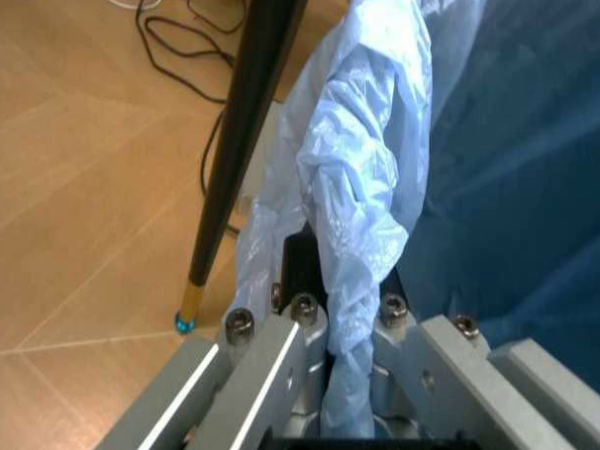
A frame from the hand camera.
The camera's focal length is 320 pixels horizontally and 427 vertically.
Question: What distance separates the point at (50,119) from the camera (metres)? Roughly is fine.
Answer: 0.60 m

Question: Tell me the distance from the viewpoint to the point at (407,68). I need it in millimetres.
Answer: 111 mm

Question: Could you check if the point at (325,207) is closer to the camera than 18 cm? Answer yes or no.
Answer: yes

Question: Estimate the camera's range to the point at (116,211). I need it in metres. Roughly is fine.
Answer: 0.57 m

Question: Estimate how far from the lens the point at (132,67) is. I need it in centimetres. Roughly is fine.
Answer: 74 cm

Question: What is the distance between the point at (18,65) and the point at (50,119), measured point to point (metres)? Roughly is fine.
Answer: 0.12 m

